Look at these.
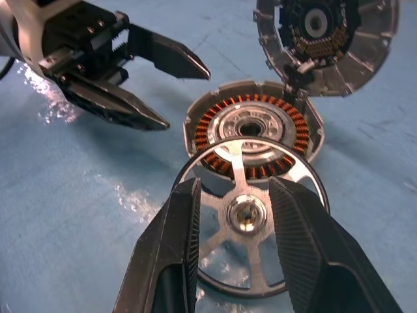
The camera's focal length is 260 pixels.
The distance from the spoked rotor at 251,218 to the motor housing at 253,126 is 6.9 centimetres.
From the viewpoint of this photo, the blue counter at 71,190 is 19.7 centimetres away.
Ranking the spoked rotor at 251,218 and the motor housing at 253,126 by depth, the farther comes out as the motor housing.
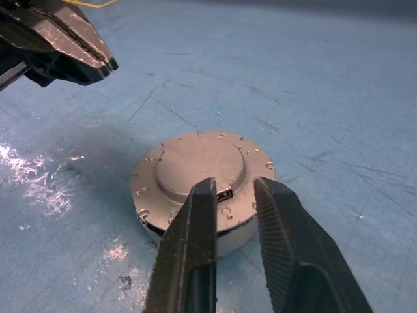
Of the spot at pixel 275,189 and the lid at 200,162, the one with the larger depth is the lid at 200,162.
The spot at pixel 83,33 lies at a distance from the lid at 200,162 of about 9.5 centimetres.
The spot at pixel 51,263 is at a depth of 18.3 centimetres.
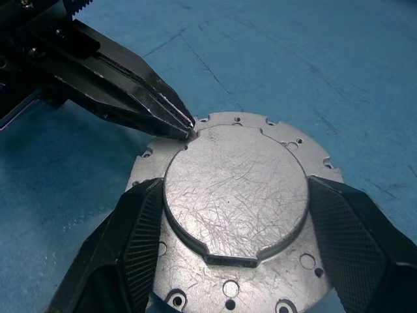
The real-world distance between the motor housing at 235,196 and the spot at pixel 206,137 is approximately 3.1 centimetres.
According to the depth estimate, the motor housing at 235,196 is 9.6 centimetres from the camera.
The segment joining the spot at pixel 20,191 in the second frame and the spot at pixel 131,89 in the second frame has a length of 17.2 centimetres.
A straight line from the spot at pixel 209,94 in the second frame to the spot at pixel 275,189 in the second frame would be 23.2 centimetres long.
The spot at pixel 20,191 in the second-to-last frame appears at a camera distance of 23.6 centimetres.
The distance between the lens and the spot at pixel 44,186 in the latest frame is 13.0 centimetres.
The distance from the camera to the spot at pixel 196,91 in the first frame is 25.2 centimetres.
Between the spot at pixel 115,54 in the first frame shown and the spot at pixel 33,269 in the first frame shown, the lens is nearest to the spot at pixel 33,269 in the first frame shown.
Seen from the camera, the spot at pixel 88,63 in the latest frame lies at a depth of 10.5 centimetres.
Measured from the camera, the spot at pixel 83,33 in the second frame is 10.8 centimetres away.
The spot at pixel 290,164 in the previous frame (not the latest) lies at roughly 21.5 centimetres from the camera.
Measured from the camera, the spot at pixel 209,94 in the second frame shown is 30.1 centimetres away.
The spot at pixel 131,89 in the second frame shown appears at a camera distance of 33.5 centimetres.
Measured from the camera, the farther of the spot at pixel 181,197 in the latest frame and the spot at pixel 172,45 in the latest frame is the spot at pixel 172,45 in the latest frame.
